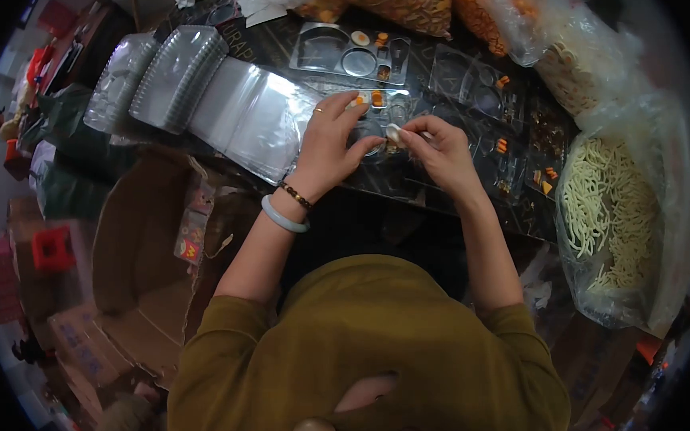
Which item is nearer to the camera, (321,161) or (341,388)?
(341,388)

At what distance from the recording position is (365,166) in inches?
14.81

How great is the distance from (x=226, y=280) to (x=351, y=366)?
0.211m

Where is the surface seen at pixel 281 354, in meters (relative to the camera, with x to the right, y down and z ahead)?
(-0.056, 0.122, 0.185)

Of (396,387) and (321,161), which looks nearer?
(396,387)

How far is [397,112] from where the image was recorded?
1.210ft

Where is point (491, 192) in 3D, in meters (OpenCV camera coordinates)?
(0.254, -0.038, 0.368)

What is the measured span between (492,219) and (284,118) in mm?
345

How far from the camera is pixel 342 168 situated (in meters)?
0.290

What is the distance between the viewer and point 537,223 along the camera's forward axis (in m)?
0.367

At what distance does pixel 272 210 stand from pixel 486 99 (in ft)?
1.351

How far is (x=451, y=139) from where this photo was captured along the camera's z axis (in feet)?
0.824

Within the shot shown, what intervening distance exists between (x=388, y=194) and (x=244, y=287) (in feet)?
0.827

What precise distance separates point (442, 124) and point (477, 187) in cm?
8.6

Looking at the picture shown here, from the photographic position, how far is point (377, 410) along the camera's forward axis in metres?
0.142

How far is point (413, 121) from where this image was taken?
0.909ft

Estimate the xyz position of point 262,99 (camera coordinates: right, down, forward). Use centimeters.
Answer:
(-14.2, -19.9, 36.9)

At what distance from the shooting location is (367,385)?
0.163m

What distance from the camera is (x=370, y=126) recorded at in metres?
0.372

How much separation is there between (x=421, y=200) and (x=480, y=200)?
0.123 m
